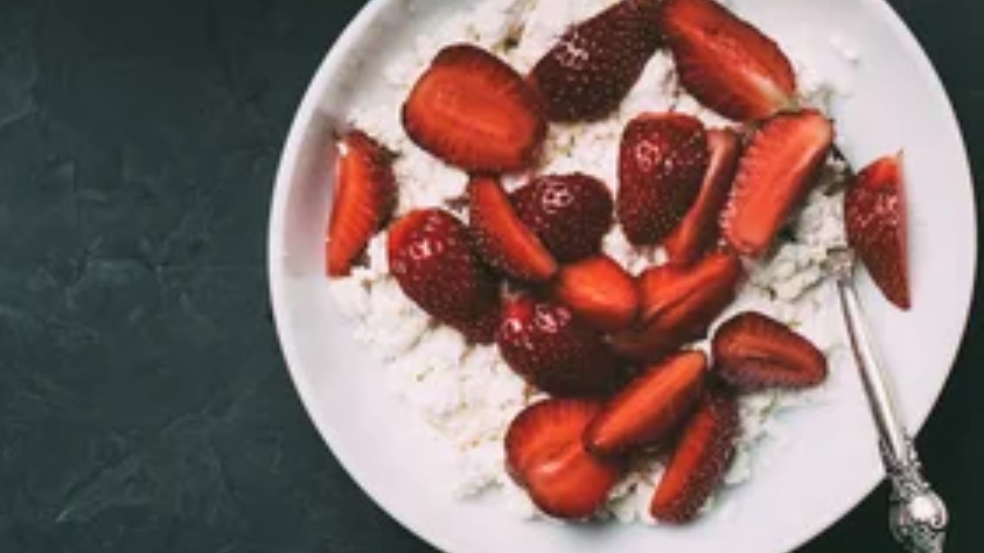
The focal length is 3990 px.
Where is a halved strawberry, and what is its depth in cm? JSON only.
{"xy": [880, 225], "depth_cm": 94.5}
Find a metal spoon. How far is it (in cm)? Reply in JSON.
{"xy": [891, 435], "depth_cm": 93.5}
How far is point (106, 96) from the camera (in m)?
1.00
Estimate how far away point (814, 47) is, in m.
0.96
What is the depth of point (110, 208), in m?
1.00
